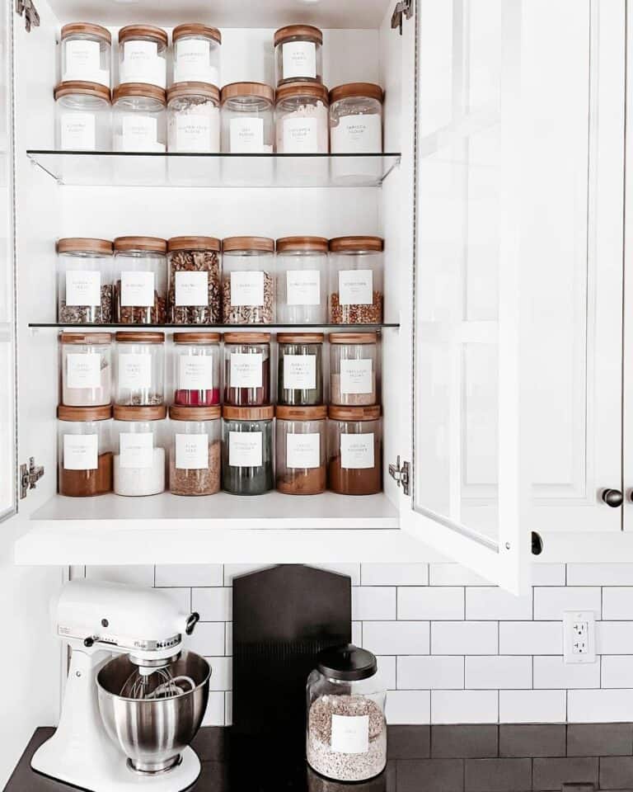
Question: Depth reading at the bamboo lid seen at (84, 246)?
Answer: 2.19 m

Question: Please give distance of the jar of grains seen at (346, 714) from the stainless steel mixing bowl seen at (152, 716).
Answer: 0.36 m

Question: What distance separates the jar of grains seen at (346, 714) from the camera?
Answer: 2.17 m

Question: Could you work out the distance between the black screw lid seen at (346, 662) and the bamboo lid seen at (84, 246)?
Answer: 0.93 m

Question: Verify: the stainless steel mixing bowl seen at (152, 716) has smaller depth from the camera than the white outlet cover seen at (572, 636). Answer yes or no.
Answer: yes

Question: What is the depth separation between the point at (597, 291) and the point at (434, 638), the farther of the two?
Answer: 0.43 m

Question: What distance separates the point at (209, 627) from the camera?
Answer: 2.38 m

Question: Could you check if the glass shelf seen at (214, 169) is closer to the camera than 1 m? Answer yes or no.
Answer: no

